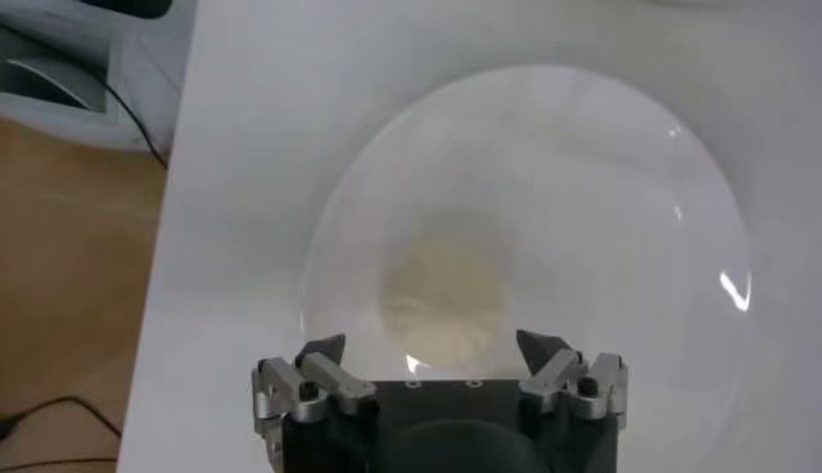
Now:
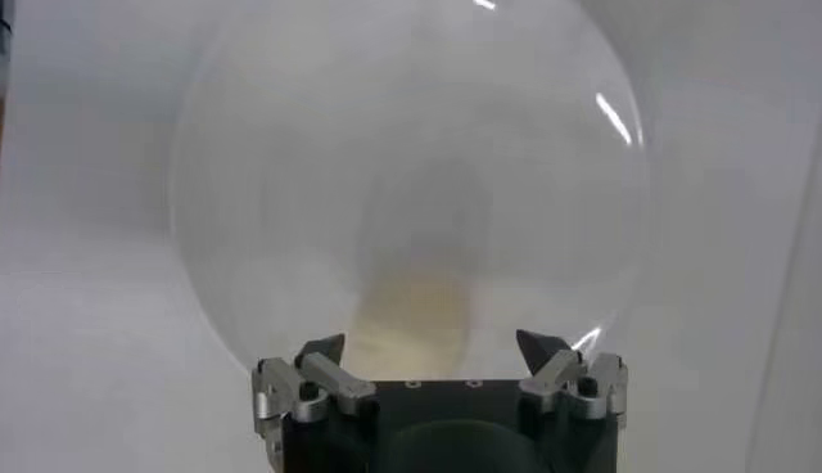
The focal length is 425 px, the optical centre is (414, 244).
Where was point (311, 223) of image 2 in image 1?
[420, 331]
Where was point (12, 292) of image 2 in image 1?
[152, 391]
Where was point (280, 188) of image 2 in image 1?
[394, 299]
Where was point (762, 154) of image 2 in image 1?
out of view
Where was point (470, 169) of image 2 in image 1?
[572, 278]
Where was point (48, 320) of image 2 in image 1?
[180, 418]
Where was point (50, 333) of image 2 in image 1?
[181, 429]
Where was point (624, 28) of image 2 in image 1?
[725, 138]
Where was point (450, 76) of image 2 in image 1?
[556, 192]
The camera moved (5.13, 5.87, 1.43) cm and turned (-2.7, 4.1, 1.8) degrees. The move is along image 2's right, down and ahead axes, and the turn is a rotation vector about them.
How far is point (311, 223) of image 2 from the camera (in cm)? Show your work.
Match in image 1: (420, 331)
Lens distortion: small
With the camera's turn undone = (420, 331) rotated by (2.7, -4.1, -1.8) degrees = (392, 311)
Disparity in y = 311 - 223 = 88 px
Pixels from centre = 311 - 244 = 67 px
Depth = (focal length · move down - pixels from centre · move ahead) / disparity = (425 · 5.87 - 67 · 1.43) / 88 = (2494.75 - 95.81) / 88 = 2398.94 / 88 = 27.3 cm
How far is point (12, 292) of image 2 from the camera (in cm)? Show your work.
Match in image 1: (152, 391)
Lens distortion: small
With the camera's turn undone = (152, 391) rotated by (2.7, -4.1, -1.8) degrees = (117, 384)
Disparity in x = 117 - 12 = 105 px
Pixels from centre = 117 - 414 = -297 px
Depth = (focal length · move right - pixels from centre · move ahead) / disparity = (425 · 5.13 - (-297) · 1.43) / 105 = (2180.25 - (-424.71)) / 105 = 2604.96 / 105 = 24.8 cm
